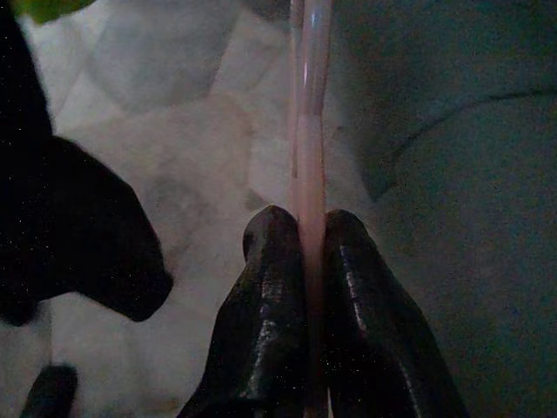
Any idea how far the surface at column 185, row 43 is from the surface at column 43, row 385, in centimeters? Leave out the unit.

76.5

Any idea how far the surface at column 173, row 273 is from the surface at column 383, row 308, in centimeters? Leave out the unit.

63.0

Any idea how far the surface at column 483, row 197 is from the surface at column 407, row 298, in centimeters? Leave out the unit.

34.7

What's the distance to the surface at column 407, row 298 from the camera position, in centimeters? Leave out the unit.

6.5

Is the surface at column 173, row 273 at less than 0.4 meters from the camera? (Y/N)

N

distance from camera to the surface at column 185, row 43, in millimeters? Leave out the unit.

856

